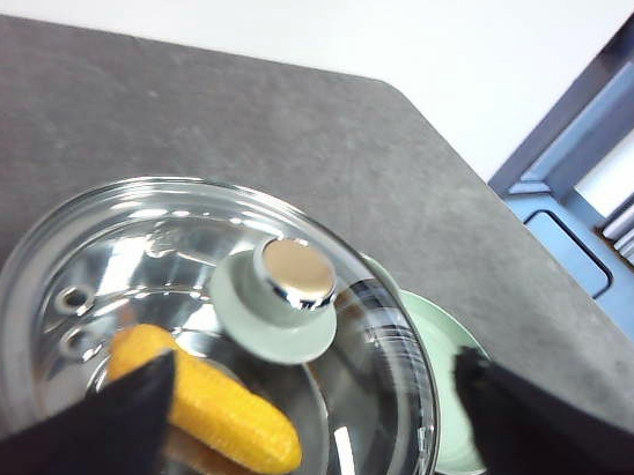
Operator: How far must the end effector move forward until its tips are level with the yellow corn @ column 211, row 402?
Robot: 5.4 in
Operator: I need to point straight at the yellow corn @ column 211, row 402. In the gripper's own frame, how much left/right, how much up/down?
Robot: Left by 2.4 in / down by 4.3 in
